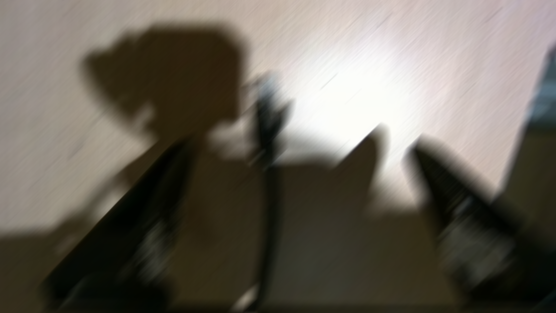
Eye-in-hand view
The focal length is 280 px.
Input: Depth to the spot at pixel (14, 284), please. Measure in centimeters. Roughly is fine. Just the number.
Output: 17
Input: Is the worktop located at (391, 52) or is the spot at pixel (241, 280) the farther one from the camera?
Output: spot at pixel (241, 280)
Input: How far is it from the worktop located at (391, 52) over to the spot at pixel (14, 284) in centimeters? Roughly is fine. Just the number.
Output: 25
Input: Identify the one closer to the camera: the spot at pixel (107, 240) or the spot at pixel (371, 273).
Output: spot at pixel (107, 240)
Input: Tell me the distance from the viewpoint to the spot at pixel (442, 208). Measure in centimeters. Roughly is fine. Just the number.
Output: 10
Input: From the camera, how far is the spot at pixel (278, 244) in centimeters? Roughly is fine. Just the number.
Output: 17
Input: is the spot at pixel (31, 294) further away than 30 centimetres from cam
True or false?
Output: False.
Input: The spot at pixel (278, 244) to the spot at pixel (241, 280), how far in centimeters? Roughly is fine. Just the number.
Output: 3
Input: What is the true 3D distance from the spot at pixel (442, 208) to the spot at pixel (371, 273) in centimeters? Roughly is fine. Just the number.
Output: 9
